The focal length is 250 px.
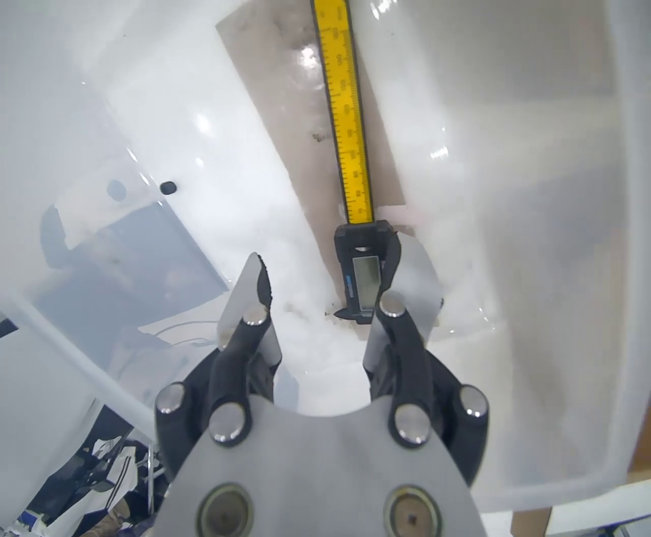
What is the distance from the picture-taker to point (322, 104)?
119mm

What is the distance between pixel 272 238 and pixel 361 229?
63 mm

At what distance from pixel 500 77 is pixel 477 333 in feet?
0.52

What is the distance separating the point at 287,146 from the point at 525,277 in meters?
0.16

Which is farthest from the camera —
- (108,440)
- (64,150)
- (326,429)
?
(108,440)

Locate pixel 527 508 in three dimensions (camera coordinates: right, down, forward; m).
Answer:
(0.094, 0.116, 0.097)

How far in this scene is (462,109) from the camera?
11.1cm

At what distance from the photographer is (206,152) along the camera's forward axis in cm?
14.0

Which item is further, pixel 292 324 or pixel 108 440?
pixel 108 440

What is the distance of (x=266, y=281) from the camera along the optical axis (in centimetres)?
10.7

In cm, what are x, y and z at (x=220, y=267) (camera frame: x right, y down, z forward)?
(-7.7, 0.7, 17.9)

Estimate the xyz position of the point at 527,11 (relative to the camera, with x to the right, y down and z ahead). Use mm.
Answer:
(86, -104, 90)

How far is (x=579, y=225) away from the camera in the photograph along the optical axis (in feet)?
0.42

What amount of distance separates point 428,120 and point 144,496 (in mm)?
2426

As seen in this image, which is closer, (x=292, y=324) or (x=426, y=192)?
(x=426, y=192)

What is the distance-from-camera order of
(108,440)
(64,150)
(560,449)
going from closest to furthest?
1. (560,449)
2. (64,150)
3. (108,440)

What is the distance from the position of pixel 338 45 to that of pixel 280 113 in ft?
0.14

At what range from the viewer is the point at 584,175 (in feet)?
0.38

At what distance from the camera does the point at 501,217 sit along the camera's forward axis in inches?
5.21

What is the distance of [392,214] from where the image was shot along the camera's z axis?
0.14m

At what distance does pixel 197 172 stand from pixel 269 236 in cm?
5.8

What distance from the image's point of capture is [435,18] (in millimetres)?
96
